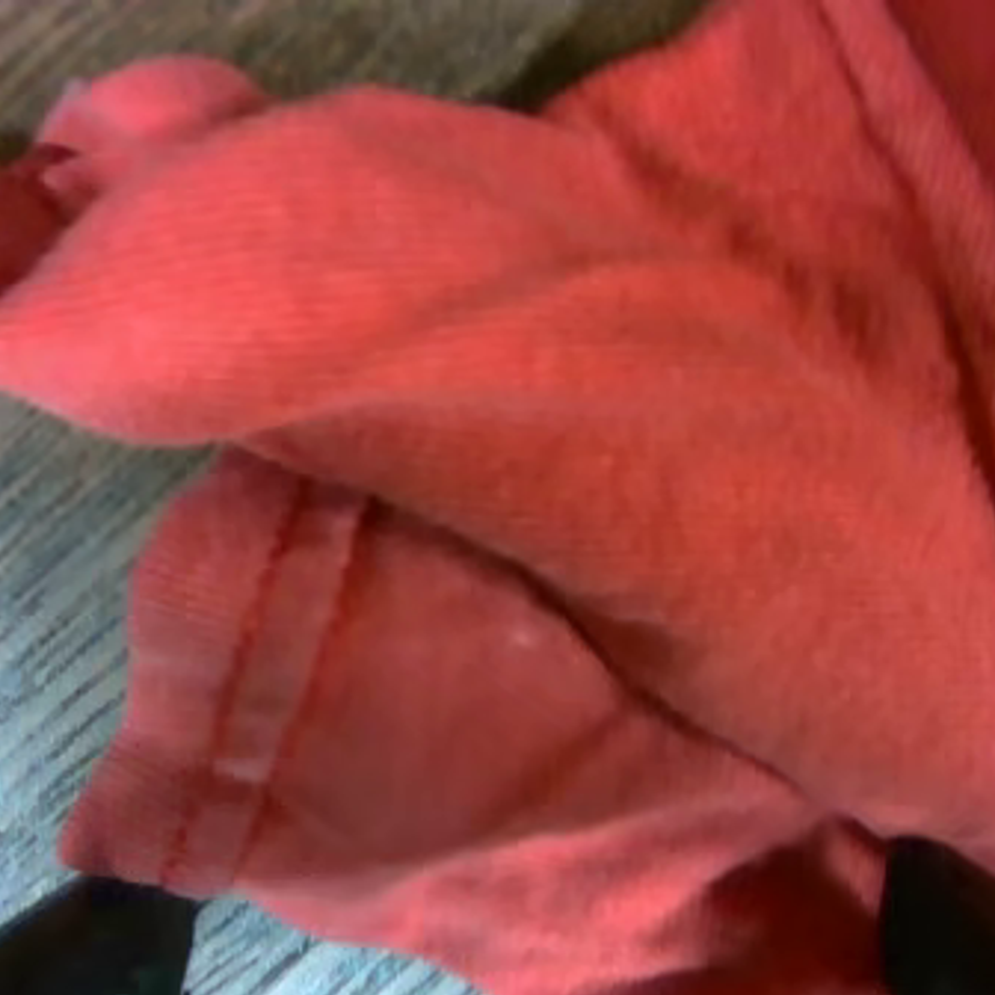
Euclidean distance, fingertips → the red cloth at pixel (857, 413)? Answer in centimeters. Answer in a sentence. The red cloth at pixel (857, 413) lies roughly 5.4 centimeters from the fingertips.
